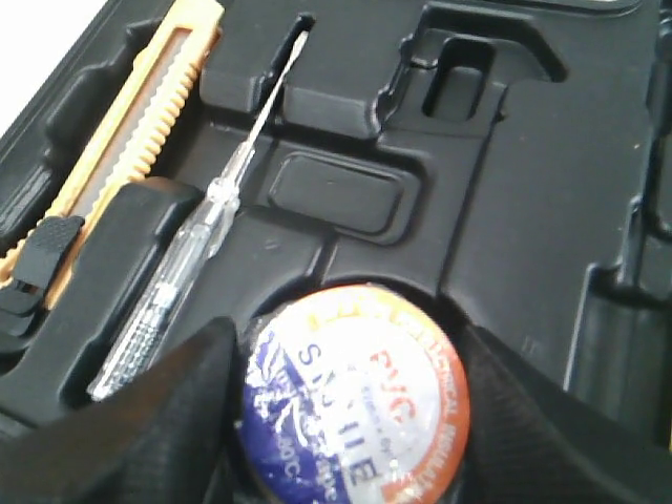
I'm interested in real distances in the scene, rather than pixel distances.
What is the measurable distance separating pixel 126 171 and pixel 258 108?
45 mm

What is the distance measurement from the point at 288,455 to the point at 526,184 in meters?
0.088

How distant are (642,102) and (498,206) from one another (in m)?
0.050

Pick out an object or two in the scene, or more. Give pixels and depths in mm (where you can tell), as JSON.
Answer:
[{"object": "clear-handled screwdriver", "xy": [201, 242]}, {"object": "orange utility knife", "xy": [137, 137], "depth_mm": 163}, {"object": "tape roll", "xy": [352, 403], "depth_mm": 99}]

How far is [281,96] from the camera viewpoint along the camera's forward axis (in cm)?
16.5

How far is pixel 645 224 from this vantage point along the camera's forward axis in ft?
0.420

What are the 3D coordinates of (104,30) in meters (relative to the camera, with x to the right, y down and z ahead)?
(-0.081, -0.070, 0.183)

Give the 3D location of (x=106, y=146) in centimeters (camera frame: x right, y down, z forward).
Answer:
(-7.3, -2.7, 16.5)

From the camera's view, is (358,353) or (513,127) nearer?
(358,353)

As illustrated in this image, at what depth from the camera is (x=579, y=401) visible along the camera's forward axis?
85 mm

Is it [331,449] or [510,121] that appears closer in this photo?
[331,449]

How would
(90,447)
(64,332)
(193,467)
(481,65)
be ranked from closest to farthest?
(90,447)
(193,467)
(64,332)
(481,65)

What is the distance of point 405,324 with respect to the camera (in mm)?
106

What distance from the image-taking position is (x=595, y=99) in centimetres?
14.3

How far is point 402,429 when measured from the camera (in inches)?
3.88

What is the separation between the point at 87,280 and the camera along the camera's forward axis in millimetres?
141

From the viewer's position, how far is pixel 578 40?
152 millimetres

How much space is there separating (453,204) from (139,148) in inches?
3.82
